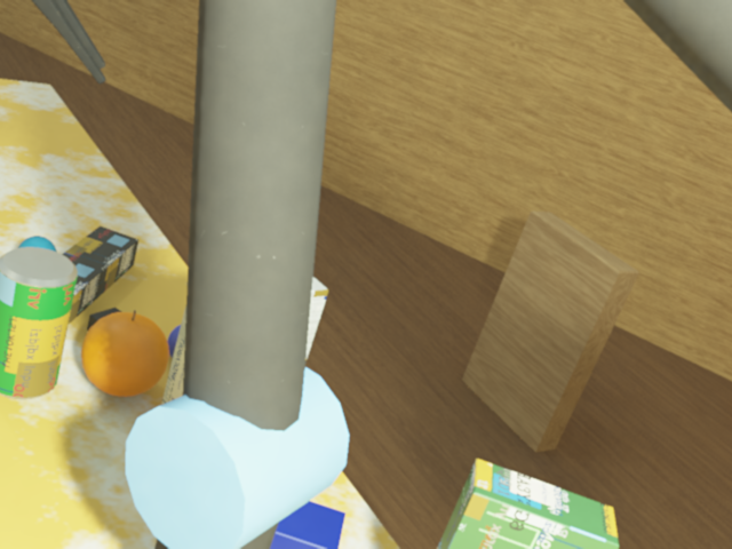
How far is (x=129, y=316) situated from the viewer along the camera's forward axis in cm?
82.3

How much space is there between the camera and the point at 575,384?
7.390ft

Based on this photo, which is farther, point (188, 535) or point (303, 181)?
point (188, 535)

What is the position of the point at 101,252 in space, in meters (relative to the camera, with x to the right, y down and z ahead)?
(-0.295, -0.025, 0.996)

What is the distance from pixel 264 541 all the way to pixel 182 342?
0.259 meters

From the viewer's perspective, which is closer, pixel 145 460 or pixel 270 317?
pixel 270 317

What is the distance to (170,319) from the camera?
0.984 meters

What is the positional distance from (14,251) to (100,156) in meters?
0.607

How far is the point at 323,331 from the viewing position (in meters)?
2.555

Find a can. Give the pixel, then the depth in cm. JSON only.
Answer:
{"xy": [28, 321], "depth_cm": 74.7}

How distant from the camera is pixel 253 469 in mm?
484

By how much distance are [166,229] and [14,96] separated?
1.388 meters

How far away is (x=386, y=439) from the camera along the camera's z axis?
2.167 metres

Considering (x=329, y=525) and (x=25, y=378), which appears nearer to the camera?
(x=329, y=525)

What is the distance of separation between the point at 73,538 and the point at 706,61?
546 millimetres

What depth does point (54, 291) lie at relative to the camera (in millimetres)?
744

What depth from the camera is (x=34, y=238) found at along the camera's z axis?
3.167 ft

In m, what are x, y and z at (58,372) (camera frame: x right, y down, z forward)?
(-0.278, 0.089, 0.807)
